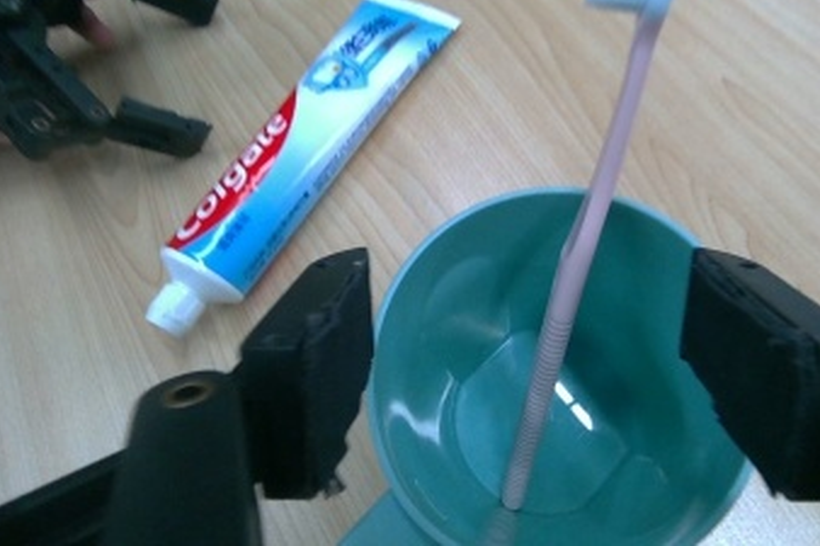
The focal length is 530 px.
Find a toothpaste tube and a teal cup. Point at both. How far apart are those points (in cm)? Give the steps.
Toothpaste tube: at (219, 251), depth ≈ 21.4 cm
Teal cup: at (469, 268), depth ≈ 15.7 cm
Gap across the image ≈ 10.3 cm
Depth gap = 21.4 − 15.7 = 5.7 cm
Total distance = √(gap across the image² + depth gap²) = √(10.3² + 5.7²) = 11.8 cm
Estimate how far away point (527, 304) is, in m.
0.190
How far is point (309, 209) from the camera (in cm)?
24.7
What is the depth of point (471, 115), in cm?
27.2
